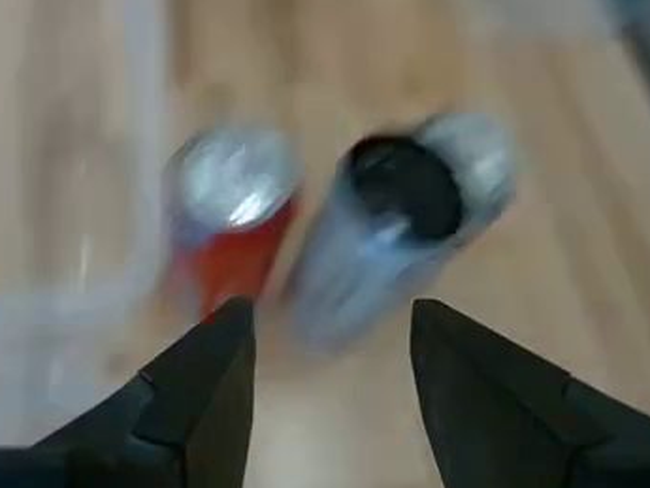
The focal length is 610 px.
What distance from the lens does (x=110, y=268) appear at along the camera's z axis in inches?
14.26

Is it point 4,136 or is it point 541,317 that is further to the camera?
point 541,317

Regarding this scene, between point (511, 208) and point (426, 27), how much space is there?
17.5 centimetres

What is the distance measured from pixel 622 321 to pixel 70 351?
35.9 cm

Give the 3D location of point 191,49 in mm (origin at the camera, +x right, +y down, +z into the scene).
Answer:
(-101, -146, 447)

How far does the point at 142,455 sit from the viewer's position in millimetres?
54

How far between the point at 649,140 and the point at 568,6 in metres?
0.149

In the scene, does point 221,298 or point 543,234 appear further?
point 543,234

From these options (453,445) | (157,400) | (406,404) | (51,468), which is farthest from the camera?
(406,404)

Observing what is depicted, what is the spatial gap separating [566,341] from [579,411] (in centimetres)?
37.2

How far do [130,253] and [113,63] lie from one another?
152mm

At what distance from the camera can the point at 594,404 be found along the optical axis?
0.071 m

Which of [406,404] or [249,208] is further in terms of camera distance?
[406,404]

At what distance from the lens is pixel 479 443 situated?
3.21 inches

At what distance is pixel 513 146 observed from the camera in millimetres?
478

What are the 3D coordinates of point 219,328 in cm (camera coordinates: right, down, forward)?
(-1.6, 1.3, 9.1)

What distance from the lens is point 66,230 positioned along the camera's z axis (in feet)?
1.199

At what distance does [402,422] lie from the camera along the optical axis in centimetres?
36.5

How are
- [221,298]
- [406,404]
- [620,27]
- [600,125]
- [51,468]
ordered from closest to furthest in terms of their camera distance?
1. [51,468]
2. [221,298]
3. [406,404]
4. [600,125]
5. [620,27]

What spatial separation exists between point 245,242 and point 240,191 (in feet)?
0.074

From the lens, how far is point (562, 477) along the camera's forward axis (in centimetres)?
6.4

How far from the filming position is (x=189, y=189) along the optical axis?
26.2 centimetres

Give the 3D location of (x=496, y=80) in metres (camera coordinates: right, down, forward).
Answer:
(0.139, -0.135, 0.504)
